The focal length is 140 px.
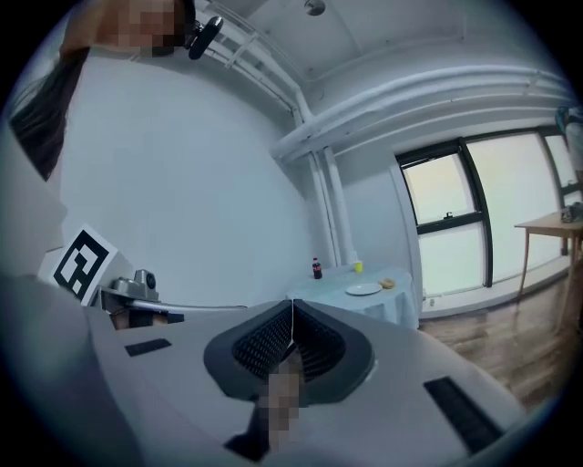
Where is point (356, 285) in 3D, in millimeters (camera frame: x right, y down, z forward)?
(346, 284, 677)

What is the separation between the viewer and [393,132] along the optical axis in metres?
1.032

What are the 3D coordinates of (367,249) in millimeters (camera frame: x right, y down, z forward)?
(766, 165, 1298)

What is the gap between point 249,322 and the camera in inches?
2.65

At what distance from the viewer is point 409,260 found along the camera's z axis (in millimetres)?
1062

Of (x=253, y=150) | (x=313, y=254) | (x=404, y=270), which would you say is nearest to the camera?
(x=404, y=270)

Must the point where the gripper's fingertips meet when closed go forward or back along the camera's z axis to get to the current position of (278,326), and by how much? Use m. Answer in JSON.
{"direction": "back", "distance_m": 0.024}

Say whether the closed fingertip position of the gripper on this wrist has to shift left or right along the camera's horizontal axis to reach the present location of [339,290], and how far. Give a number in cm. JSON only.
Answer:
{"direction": "right", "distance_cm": 26.4}

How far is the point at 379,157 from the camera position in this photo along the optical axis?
45.71 inches

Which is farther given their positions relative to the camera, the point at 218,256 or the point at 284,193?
the point at 284,193

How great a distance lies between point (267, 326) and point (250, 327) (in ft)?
0.044

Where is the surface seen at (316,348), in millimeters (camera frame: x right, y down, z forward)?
(15, 72, 70)

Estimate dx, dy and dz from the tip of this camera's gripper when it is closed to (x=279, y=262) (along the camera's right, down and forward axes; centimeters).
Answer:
(-10.8, 20.1, 108.1)

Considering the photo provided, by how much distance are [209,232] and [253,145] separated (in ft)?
3.093

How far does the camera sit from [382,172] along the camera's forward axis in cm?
116.7

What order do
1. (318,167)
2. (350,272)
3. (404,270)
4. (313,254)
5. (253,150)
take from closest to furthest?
(404,270) → (350,272) → (253,150) → (318,167) → (313,254)

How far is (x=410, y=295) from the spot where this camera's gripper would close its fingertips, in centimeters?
72.8

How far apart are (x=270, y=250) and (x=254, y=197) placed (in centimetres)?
45.7

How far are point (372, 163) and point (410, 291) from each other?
1.243 metres

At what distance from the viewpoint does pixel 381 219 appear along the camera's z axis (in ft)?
3.974

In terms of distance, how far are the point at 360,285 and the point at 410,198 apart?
4.064 ft

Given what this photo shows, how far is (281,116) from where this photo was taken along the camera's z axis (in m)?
1.671

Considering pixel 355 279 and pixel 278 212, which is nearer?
pixel 355 279

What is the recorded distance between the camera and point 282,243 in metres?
1.261

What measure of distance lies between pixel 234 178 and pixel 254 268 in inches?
27.59

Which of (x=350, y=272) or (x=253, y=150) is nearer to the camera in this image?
(x=350, y=272)

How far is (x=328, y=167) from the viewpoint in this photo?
4.300 feet
